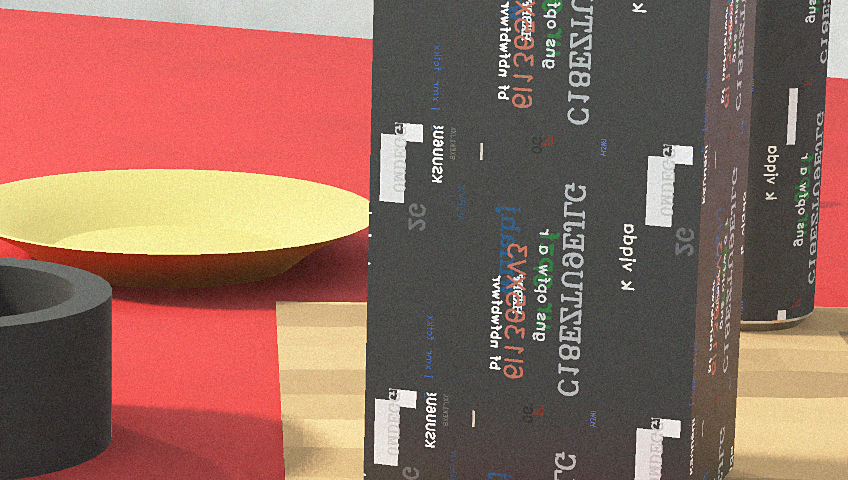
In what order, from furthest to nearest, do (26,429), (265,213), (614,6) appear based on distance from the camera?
(265,213) → (26,429) → (614,6)

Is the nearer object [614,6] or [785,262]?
[614,6]

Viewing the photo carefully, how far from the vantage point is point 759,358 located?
1024 millimetres

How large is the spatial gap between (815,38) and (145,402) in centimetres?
28.1

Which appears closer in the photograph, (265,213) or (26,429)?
(26,429)

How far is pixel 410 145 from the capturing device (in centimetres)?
83.4

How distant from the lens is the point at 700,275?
818 mm

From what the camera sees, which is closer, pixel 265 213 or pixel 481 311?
pixel 481 311

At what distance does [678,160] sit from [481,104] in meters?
0.060

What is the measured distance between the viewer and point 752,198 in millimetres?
1048

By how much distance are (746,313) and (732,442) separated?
0.178m

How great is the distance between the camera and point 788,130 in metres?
1.045

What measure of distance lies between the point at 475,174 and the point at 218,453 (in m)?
0.136

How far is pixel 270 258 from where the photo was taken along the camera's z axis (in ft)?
3.635

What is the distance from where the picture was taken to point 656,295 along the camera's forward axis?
0.819 m

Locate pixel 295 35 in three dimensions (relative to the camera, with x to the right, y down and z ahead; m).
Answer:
(-0.080, -0.127, 1.791)

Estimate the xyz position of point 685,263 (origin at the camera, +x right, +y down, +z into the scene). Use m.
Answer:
(0.074, 0.007, 0.815)

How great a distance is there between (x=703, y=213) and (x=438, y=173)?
0.078 metres

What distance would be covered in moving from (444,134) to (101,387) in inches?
5.71

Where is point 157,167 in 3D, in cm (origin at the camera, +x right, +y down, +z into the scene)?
(-12.6, -3.4, 135.7)

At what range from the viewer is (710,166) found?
0.817 meters

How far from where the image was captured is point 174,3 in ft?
16.349

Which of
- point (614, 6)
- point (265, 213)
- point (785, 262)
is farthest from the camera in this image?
point (265, 213)
